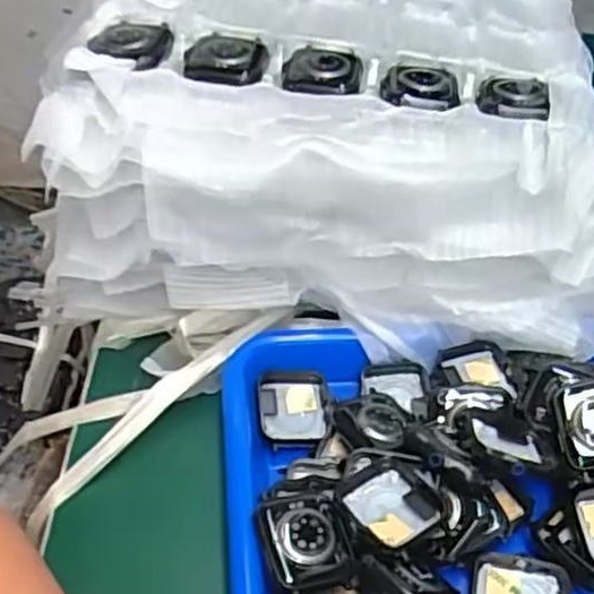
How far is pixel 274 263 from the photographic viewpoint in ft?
1.34

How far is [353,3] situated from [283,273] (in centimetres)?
16.2

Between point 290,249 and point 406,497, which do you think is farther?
point 290,249

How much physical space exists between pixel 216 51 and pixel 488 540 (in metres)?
0.27

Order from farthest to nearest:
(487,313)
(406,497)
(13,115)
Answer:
(13,115) > (487,313) > (406,497)

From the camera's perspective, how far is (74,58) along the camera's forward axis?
0.40 metres

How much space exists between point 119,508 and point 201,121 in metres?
0.18

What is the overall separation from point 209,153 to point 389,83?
3.84 inches

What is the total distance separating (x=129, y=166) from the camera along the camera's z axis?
1.215 feet

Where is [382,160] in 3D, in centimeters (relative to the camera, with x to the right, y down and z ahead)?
(4.2, -6.4, 37.8)

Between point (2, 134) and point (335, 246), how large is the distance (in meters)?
1.27

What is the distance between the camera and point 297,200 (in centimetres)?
38.4

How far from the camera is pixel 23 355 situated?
44.48 inches

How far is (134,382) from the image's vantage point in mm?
415

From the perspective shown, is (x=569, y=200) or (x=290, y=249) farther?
(x=290, y=249)

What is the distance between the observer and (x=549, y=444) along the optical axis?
0.37 m

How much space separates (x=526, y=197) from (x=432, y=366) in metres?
0.10

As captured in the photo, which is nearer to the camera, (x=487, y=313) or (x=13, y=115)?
(x=487, y=313)

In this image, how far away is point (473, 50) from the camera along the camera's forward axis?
0.43 metres

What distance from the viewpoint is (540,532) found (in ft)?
1.12

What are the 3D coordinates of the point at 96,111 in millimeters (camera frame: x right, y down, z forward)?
(-92, -85, 385)

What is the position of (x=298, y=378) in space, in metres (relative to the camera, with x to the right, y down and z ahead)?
(0.001, 0.043, 0.410)

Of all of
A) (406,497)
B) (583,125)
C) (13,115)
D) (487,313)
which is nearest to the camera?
(406,497)
